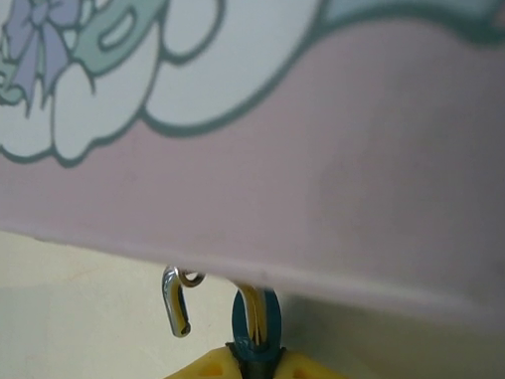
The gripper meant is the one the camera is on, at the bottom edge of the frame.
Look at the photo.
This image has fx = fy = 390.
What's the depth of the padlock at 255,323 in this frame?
8.8 cm

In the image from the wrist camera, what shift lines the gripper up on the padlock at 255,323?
0.1 cm to the left, 1.5 cm up

